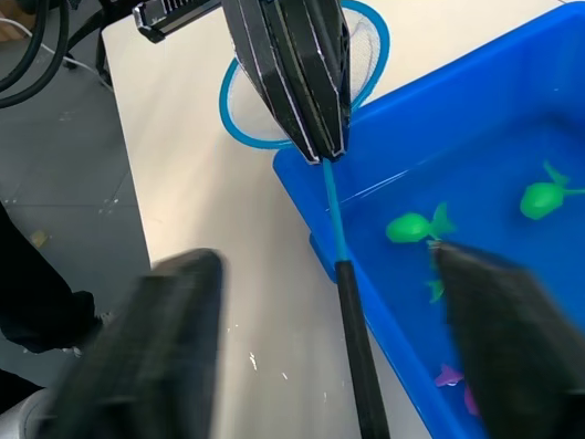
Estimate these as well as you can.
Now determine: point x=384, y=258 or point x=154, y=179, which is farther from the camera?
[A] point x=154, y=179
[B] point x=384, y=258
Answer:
[A]
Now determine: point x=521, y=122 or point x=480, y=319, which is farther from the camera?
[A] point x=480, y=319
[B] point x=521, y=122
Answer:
[B]
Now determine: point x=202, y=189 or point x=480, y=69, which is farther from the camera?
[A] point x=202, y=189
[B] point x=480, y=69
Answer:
[A]
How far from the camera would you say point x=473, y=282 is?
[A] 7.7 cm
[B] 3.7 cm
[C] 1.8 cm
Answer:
[A]
